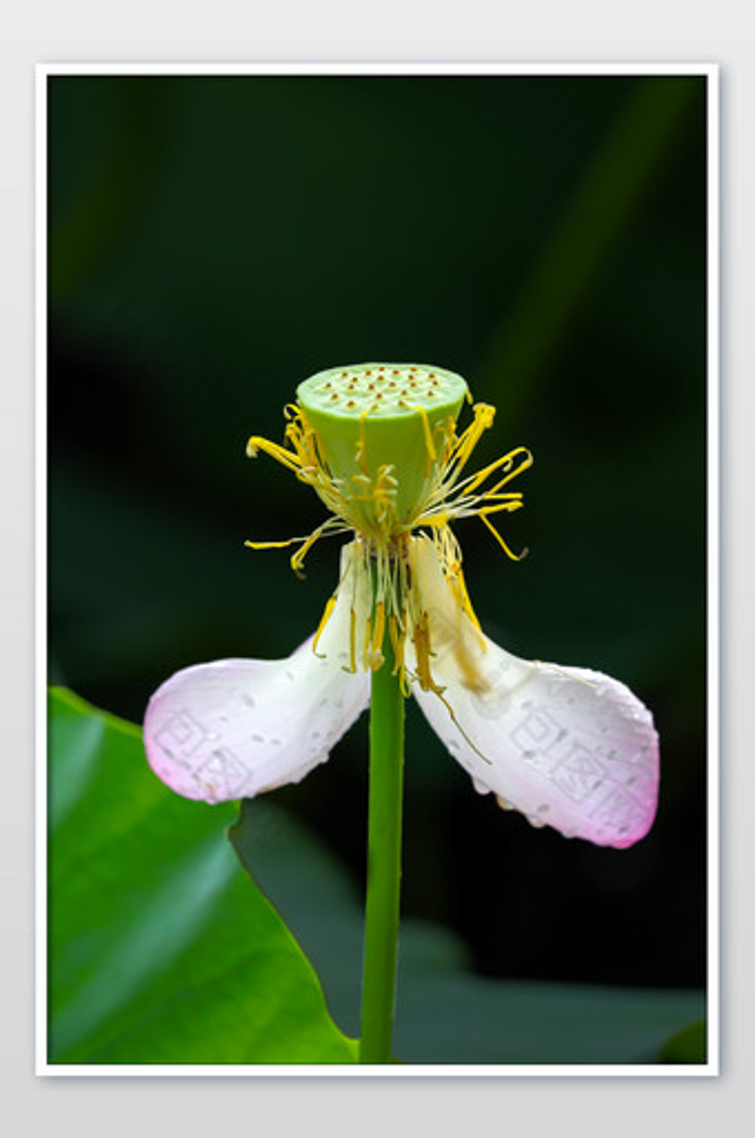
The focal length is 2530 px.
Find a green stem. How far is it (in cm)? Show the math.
Pixel: (383, 859)
Endpoints: (378, 1059), (387, 636)
Span in pixels = √((387 − 378)² + (1059 − 636)²) = 423 px
Real span ≈ 9.7 cm
Distance = focal length × real span ÷ span in pixels = 2530 × 9.7 ÷ 423 = 58.0 cm
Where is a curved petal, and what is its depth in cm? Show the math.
Pixel: (540, 730)
Endpoints: (418, 567), (649, 827)
Span in pixels = √((649 − 418)² + (827 − 567)²) = 348 px
Real span ≈ 8.0 cm
Distance = focal length × real span ÷ span in pixels = 2530 × 8.0 ÷ 348 = 58.2 cm
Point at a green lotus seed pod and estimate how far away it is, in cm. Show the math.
Pixel: (383, 432)
Endpoints: (376, 365), (394, 521)
Span in pixels = √((394 − 376)² + (521 − 365)²) = 157 px
Real span ≈ 3.5 cm
Distance = focal length × real span ÷ span in pixels = 2530 × 3.5 ÷ 157 = 56.4 cm
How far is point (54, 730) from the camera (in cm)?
66.9
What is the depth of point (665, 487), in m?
0.687
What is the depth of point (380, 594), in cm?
57.8
